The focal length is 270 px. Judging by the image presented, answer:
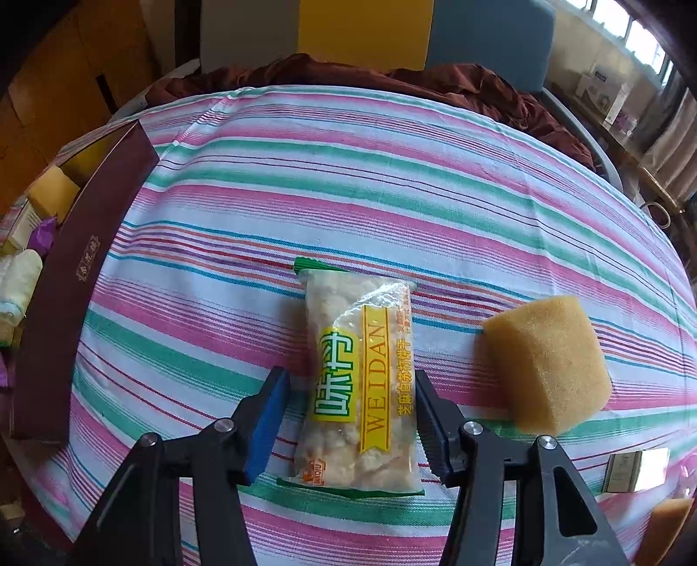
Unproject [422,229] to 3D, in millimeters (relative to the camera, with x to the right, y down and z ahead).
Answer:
(47, -46, 157)

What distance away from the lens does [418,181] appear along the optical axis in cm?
17.6

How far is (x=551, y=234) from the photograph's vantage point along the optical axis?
0.166 metres

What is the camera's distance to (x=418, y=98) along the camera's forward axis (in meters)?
0.249

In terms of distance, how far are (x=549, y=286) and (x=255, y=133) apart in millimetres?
271

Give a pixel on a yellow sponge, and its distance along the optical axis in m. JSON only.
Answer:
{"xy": [549, 362], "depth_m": 0.091}

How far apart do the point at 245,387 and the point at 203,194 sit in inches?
5.56

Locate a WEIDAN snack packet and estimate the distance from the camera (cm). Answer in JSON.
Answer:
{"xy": [362, 348], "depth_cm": 10.3}

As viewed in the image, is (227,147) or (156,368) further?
(227,147)

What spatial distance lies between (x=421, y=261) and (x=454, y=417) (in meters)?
0.092

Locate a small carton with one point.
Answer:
(636,466)

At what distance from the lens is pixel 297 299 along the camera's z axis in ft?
0.442

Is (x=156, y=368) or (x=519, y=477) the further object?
(x=156, y=368)

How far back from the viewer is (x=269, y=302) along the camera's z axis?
13.3 cm

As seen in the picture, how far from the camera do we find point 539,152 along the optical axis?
22.1 centimetres

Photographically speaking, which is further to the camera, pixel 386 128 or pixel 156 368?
pixel 386 128

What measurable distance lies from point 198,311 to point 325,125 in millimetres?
192

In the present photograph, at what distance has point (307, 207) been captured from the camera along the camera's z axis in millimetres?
160

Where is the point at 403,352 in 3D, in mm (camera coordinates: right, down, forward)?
(23, 19, 105)

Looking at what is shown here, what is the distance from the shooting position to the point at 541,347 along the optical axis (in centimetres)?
9.5
